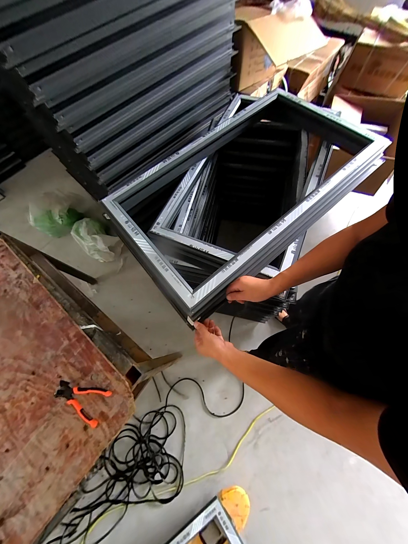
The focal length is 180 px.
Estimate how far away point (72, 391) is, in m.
0.548
